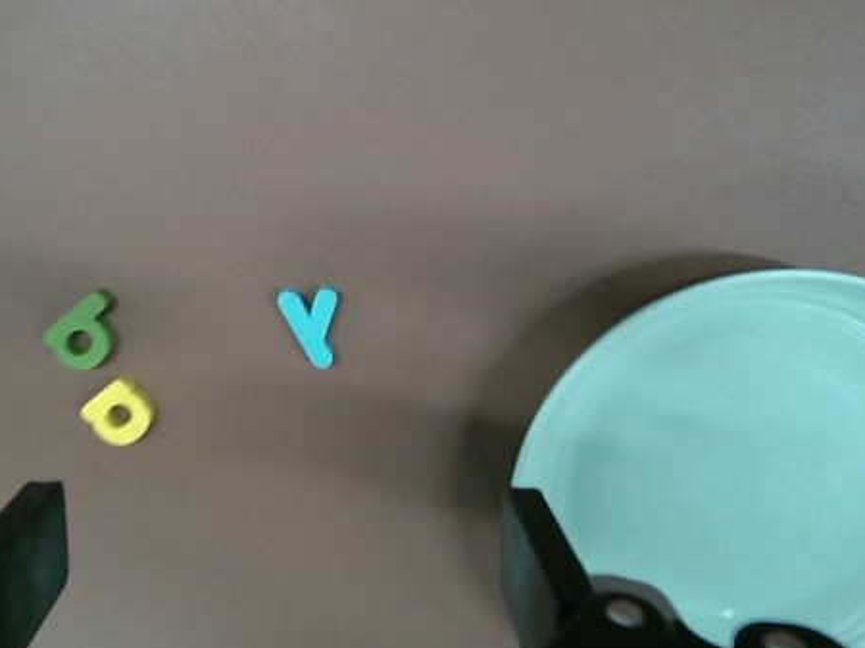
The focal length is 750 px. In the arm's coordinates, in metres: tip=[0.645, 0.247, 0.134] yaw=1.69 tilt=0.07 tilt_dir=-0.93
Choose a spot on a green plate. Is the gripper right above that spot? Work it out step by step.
Green plate: pixel (742, 450)
Going straight down, the gripper lands at: (329, 330)
Offset right in the picture ≈ 0.167 m
Offset up in the picture ≈ -0.050 m
Picture right, in the arm's axes = (cos(yaw), sin(yaw)) = (cos(1.69), sin(1.69)) = (-0.119, 0.993)
Picture up, in the arm's axes = (-sin(yaw), cos(yaw)) = (-0.993, -0.119)
Move = offset right × picture right + offset up × picture up = 0.167 × (-0.119, 0.993) + (-0.050) × (-0.993, -0.119) = (0.030, 0.172) m
Goal = tip + move = (0.645, 0.247) + (0.030, 0.172) = (0.675, 0.419) m
Distance to move = √(0.030² + 0.172²) = 0.175 m
Lined up (within 0.02 m)? 0.175 ≥ 0.02, so no
